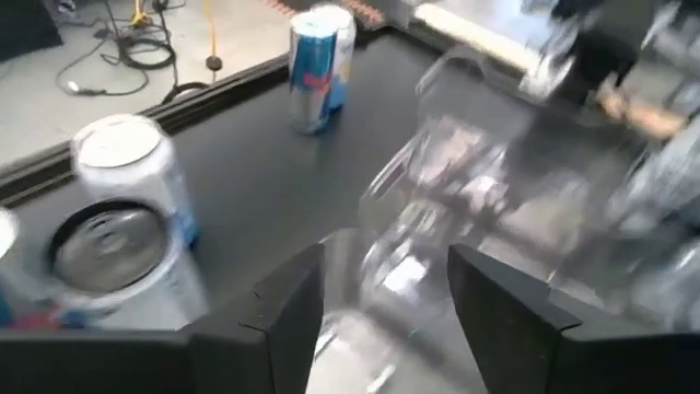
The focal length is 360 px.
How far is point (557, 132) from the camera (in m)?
0.554
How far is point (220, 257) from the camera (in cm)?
34.4
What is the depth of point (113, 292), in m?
0.158
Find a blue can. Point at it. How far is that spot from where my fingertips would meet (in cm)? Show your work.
Where the fingertips would meet: pixel (385, 262), depth ≈ 11.0 cm
Blue can: pixel (314, 31), depth ≈ 38.1 cm
Ahead = object depth − fingertip depth = 38.1 − 11.0 = 27.1 cm
Right of the fingertips ≈ -5.2 cm
Down from the fingertips ≈ -20.2 cm
Total distance = √(ahead² + right² + down²) = √(27.1² + (-5.2)² + (-20.2)²) = 34.2 cm
